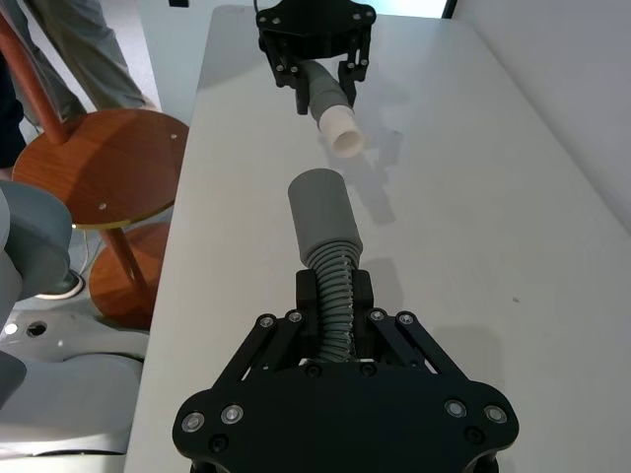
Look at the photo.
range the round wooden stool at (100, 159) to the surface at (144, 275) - 40 cm.
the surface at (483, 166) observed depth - 47 cm.
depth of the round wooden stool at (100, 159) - 75 cm.
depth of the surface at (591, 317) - 34 cm.
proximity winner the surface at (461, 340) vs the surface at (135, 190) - The surface at (461, 340).
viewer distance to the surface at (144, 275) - 104 cm.
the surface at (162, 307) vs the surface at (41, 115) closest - The surface at (162, 307).
